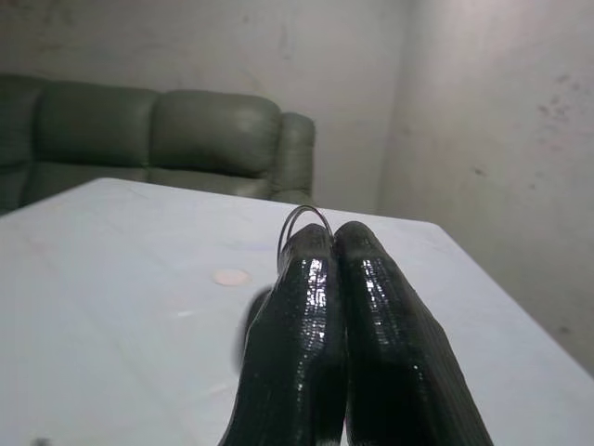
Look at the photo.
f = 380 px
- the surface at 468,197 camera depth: 92.4 centimetres
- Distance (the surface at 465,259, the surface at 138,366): 54.2 centimetres
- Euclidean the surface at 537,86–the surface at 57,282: 87.3 centimetres
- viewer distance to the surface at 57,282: 40.9 centimetres
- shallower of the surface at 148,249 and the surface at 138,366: the surface at 138,366
